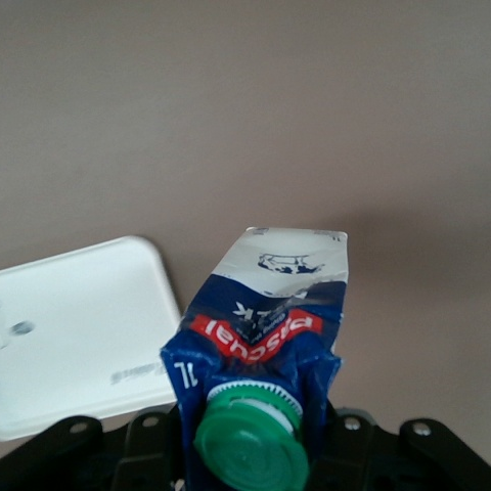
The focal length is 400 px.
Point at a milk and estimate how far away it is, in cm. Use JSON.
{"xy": [270, 327], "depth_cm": 15.0}
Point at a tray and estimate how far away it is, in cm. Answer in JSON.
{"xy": [50, 327], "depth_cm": 49.1}
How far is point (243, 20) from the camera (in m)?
0.41
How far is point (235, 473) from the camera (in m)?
0.11
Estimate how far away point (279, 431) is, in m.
0.11
